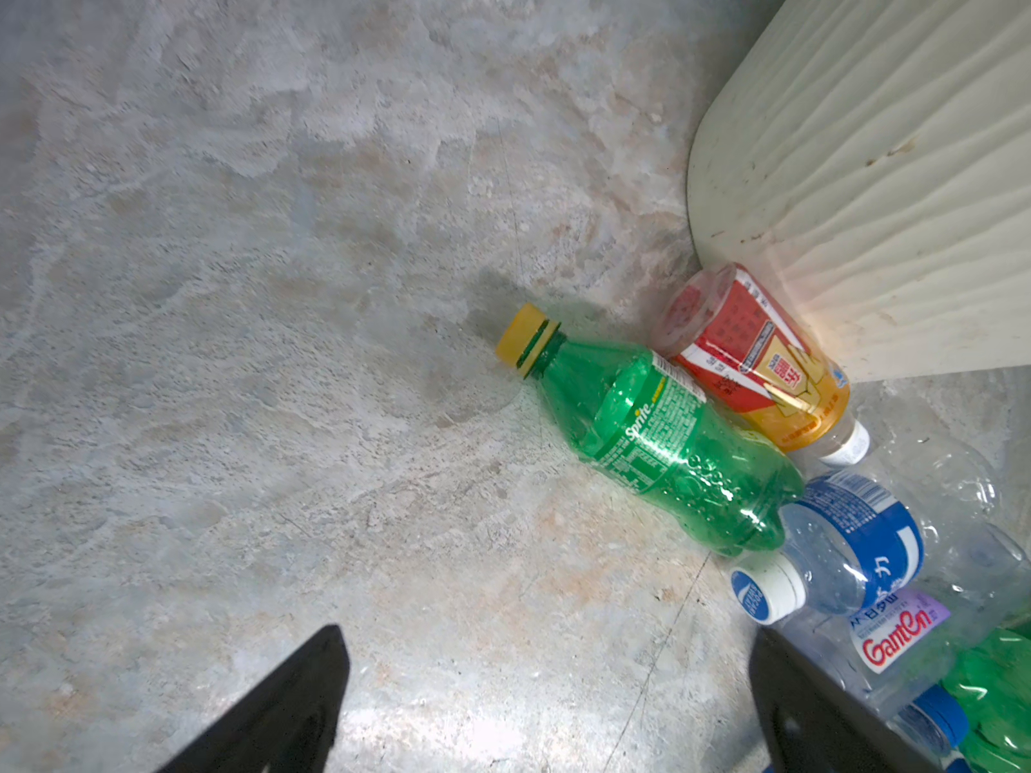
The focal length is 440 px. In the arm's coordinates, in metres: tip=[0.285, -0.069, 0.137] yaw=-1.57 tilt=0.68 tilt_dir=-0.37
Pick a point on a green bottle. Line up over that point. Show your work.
Green bottle: at (640, 422)
Spot straight below the gripper: (470, 548)
Gap right in the image ≈ 0.066 m
Gap up in the image ≈ 0.055 m
Image right, in the arm's axes = (cos(yaw), sin(yaw)) = (cos(-1.57), sin(-1.57)) = (0.001, -1.000)
Image up, in the arm's axes = (-sin(yaw), cos(yaw)) = (1.000, 0.001)
Move = gap right · image right + gap up · image up = 0.066 · (0.001, -1.000) + 0.055 · (1.000, 0.001) = (0.055, -0.066) m
Goal = tip + move = (0.285, -0.069) + (0.055, -0.066) = (0.340, -0.135) m
Distance to move = √(0.055² + (-0.066)²) = 0.086 m
Lined up before the move (within 0.02 m)? 0.086 ≥ 0.02, so no
